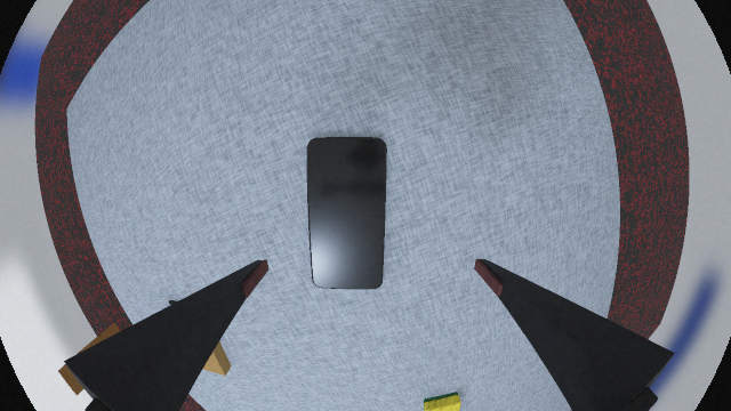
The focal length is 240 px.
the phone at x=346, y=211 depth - 8.5 inches
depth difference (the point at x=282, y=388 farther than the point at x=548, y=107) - 3.1 inches
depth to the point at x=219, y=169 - 8.5 inches
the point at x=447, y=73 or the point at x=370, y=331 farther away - The point at x=370, y=331
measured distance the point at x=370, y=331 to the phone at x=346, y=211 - 5.8 inches
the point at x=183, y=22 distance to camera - 7.0 inches
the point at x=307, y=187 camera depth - 8.4 inches
